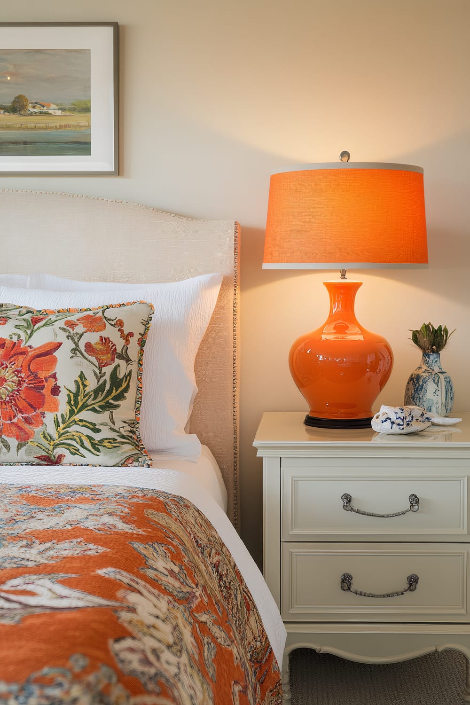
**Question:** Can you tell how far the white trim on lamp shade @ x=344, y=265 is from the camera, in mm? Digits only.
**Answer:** 2492

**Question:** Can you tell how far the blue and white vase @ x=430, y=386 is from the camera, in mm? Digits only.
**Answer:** 2665

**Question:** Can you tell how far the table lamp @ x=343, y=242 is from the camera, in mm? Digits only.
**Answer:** 2500

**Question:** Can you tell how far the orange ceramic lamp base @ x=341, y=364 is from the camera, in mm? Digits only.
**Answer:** 2575

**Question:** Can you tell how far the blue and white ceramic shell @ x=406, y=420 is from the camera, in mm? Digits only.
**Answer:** 2520

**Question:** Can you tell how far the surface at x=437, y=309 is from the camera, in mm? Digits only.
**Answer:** 2900

